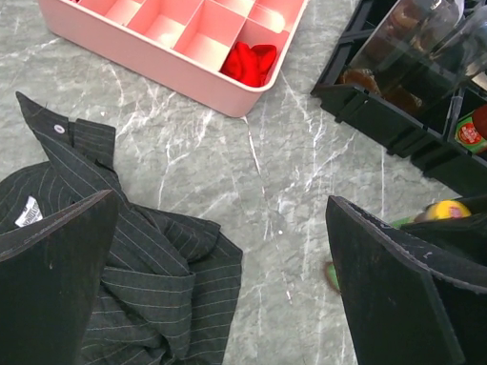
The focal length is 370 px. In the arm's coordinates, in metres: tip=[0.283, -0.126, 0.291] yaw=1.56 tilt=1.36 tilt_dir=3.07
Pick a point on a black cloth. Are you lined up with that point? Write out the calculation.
Black cloth: at (159, 324)
Spot straight below the gripper: (168, 275)
Error right in the image ≈ -0.004 m
Error up in the image ≈ -0.037 m
Image right, in the arm's axes = (cos(yaw), sin(yaw)) = (cos(1.56), sin(1.56)) = (0.011, 1.000)
Image up, in the arm's axes = (-sin(yaw), cos(yaw)) = (-1.000, 0.011)
Move = error right · image right + error up · image up = -0.004 · (0.011, 1.000) + (-0.037) · (-1.000, 0.011) = (0.037, -0.004) m
Goal = tip + move = (0.283, -0.126) + (0.037, -0.004) = (0.320, -0.130) m
Length of the move = √(0.037² + (-0.004)²) = 0.037 m
Lined up (within 0.02 m)? 0.037 ≥ 0.02, so no
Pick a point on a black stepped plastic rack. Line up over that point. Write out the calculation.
Black stepped plastic rack: at (424, 140)
Spot straight below the gripper: (168, 275)
Error right in the image ≈ 0.319 m
Error up in the image ≈ 0.192 m
Image right, in the arm's axes = (cos(yaw), sin(yaw)) = (cos(1.56), sin(1.56)) = (0.011, 1.000)
Image up, in the arm's axes = (-sin(yaw), cos(yaw)) = (-1.000, 0.011)
Move = error right · image right + error up · image up = 0.319 · (0.011, 1.000) + 0.192 · (-1.000, 0.011) = (-0.188, 0.321) m
Goal = tip + move = (0.283, -0.126) + (-0.188, 0.321) = (0.095, 0.195) m
Length of the move = √((-0.188)² + 0.321²) = 0.372 m
Lined up already (within 0.02 m)? 0.372 ≥ 0.02, so no
